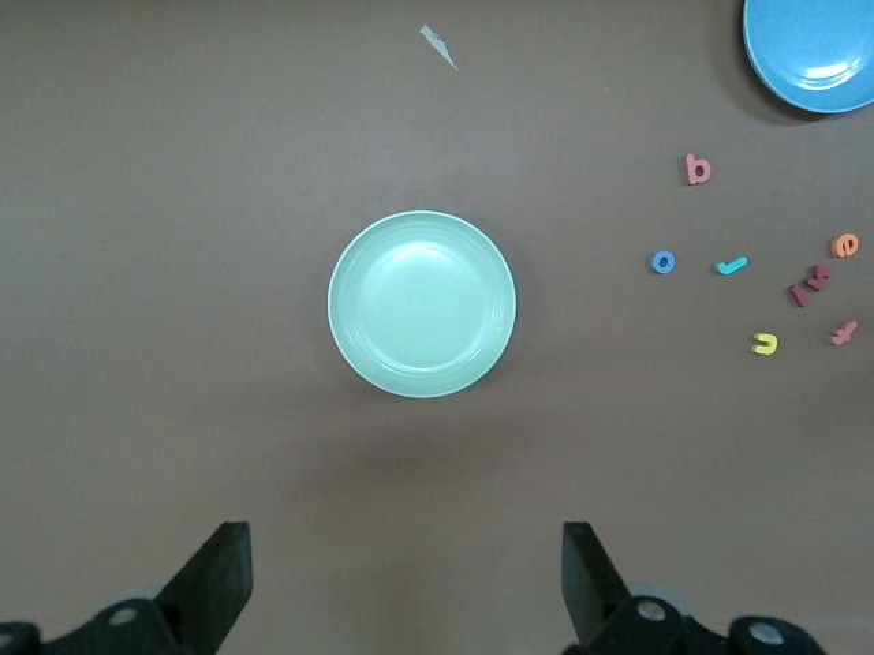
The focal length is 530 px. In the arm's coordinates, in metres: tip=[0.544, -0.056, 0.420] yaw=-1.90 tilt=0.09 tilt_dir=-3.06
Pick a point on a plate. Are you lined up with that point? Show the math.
Plate: pixel (419, 292)
Where the gripper would land: (417, 324)
Gap right in the picture ≈ 0.004 m
Gap up in the picture ≈ 0.034 m
Picture right, in the arm's axes = (cos(yaw), sin(yaw)) = (cos(-1.90), sin(-1.90)) = (-0.323, -0.946)
Picture up, in the arm's axes = (-sin(yaw), cos(yaw)) = (0.946, -0.323)
Move = gap right * picture right + gap up * picture up = 0.004 * (-0.323, -0.946) + 0.034 * (0.946, -0.323) = (0.031, -0.015) m
Goal = tip + move = (0.544, -0.056) + (0.031, -0.015) = (0.575, -0.071) m
Distance to move = sqrt(0.031^2 + (-0.015)^2) = 0.034 m
Lined up (within 0.02 m)? 0.034 >= 0.02, so no
